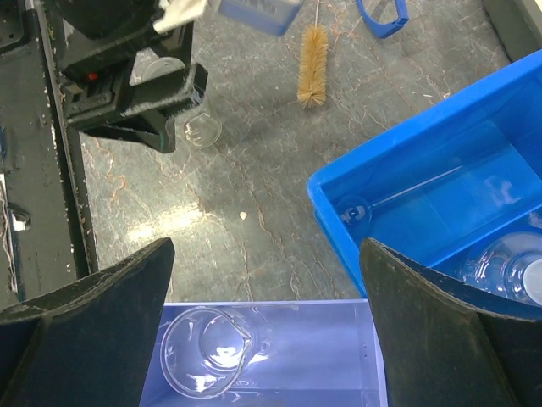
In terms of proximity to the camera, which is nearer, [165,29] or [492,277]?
[165,29]

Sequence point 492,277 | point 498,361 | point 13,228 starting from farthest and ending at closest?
point 13,228 → point 492,277 → point 498,361

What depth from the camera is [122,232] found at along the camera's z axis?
0.32 metres

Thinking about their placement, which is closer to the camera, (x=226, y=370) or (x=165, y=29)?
(x=165, y=29)

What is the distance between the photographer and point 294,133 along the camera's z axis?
325mm

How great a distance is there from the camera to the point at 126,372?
103mm

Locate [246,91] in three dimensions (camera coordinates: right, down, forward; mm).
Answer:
(-23, -116, 343)

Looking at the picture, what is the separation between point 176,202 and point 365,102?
0.686ft

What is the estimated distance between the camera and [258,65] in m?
0.35

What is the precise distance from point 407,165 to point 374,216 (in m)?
0.05

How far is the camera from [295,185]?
1.026ft

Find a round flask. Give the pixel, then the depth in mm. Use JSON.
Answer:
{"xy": [504, 267], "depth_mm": 218}

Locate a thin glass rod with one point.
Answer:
(406,191)

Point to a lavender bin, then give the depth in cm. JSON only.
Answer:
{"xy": [339, 356], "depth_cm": 26.9}

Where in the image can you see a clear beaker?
[203,352]

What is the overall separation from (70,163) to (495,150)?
1.375 feet

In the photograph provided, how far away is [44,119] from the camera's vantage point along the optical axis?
366 millimetres

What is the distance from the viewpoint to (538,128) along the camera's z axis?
0.843ft

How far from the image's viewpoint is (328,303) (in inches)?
8.58

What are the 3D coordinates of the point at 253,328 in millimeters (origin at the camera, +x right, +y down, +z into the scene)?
(-14, 106, 283)
